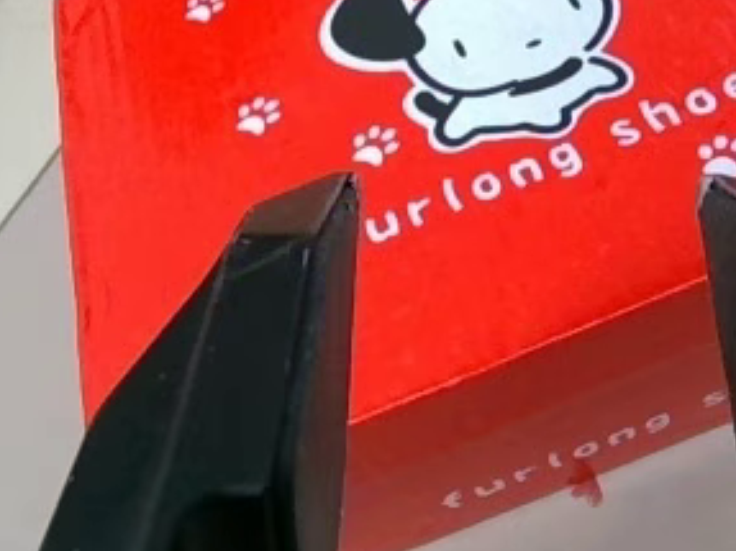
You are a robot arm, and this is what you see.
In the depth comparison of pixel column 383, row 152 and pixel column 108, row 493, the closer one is pixel column 108, row 493.
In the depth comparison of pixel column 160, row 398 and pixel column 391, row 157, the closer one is pixel column 160, row 398.
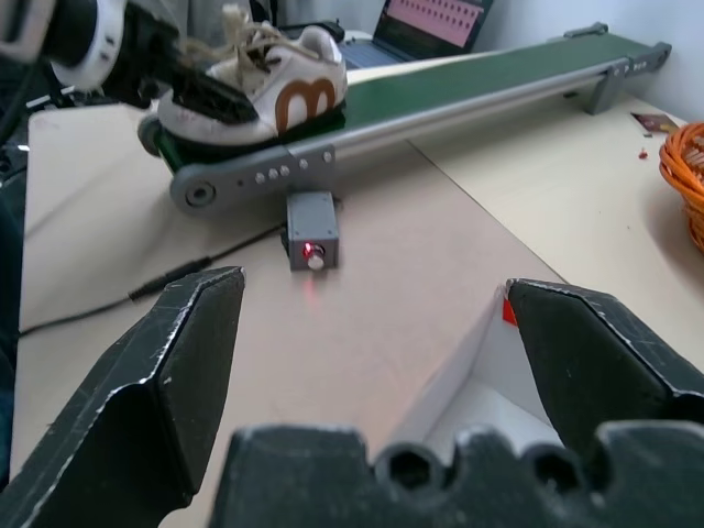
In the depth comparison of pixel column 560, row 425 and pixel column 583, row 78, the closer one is pixel column 560, row 425.
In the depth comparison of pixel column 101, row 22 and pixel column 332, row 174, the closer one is pixel column 101, row 22.
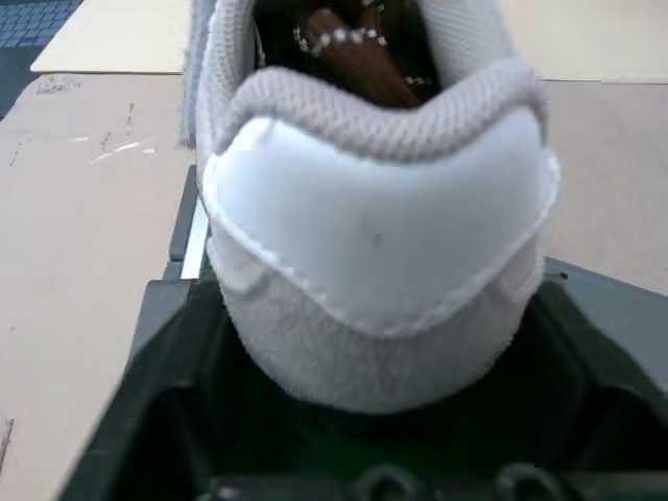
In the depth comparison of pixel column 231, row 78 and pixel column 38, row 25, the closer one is pixel column 231, row 78.
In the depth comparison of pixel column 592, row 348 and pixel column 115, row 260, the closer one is pixel column 592, row 348.
